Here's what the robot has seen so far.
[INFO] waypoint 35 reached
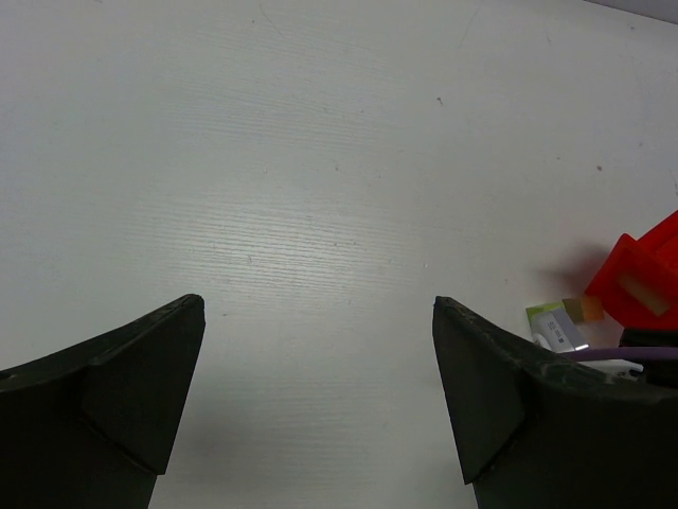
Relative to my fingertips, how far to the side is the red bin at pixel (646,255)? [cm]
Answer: right by 26.6 centimetres
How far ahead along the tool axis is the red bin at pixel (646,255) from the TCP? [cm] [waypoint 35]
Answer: about 13.8 centimetres
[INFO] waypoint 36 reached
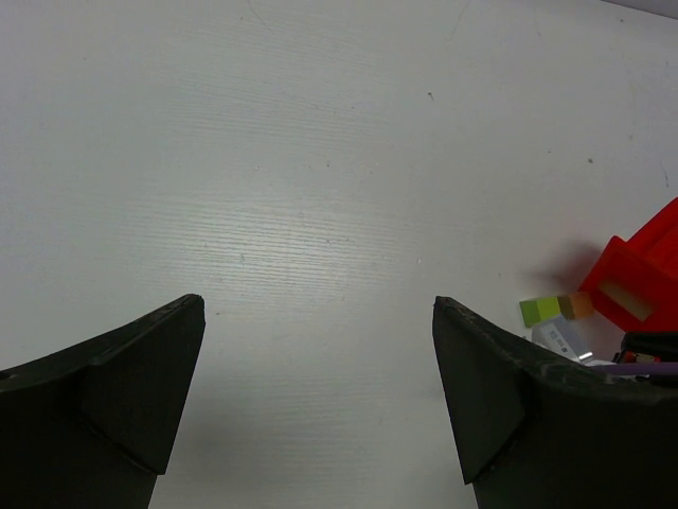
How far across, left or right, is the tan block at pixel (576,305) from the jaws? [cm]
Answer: right by 25.6 centimetres
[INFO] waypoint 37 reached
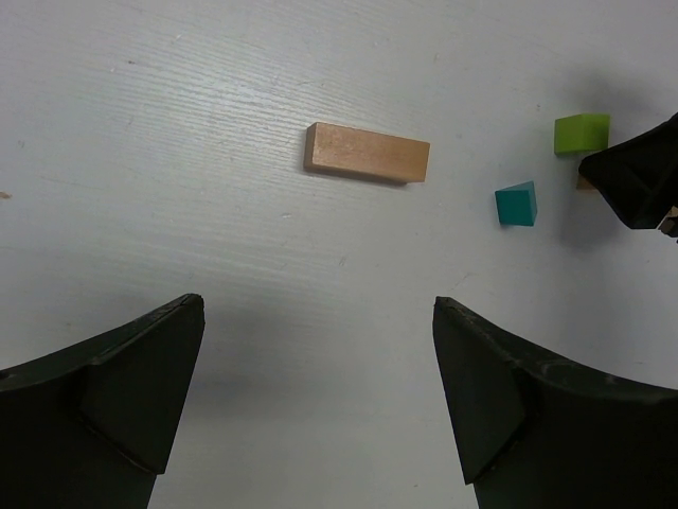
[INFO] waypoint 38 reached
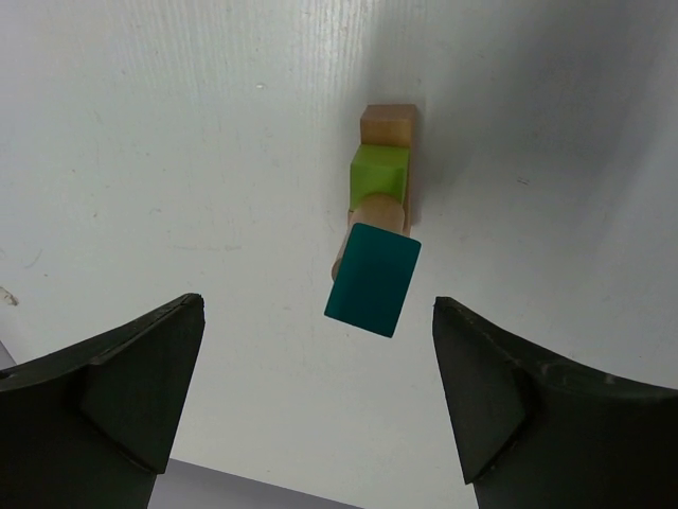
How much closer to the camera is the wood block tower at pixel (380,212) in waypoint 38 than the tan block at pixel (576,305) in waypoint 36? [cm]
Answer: 24.2 centimetres
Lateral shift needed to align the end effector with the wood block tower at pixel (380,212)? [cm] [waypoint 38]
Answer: right by 2.7 centimetres
